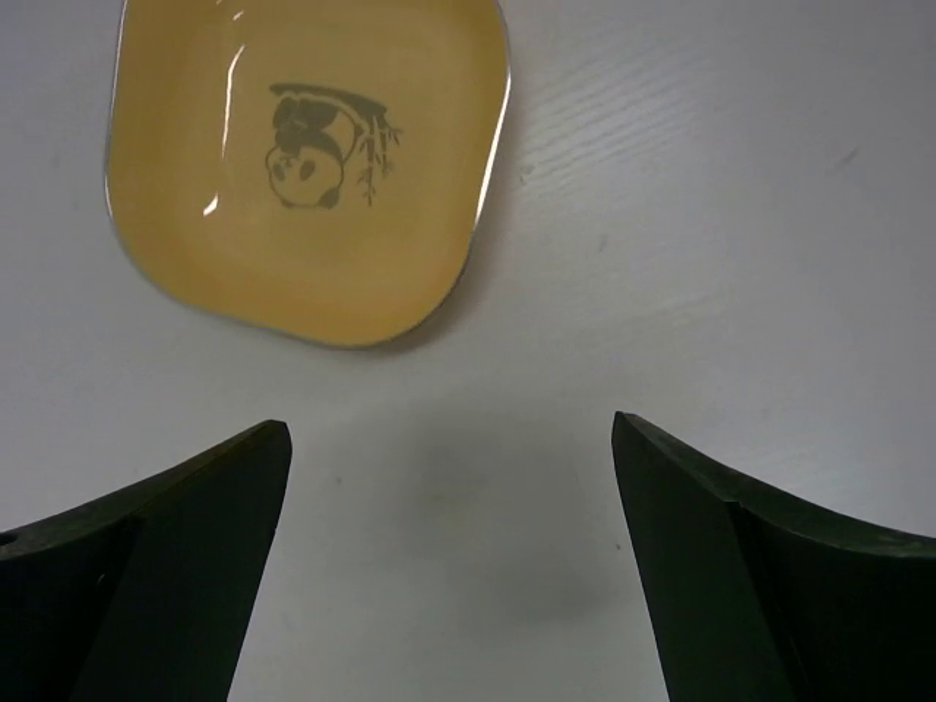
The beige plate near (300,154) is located 5.8 inches from the end effector's fingertips.
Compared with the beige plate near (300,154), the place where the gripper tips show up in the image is lower.
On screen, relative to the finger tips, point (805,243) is higher.
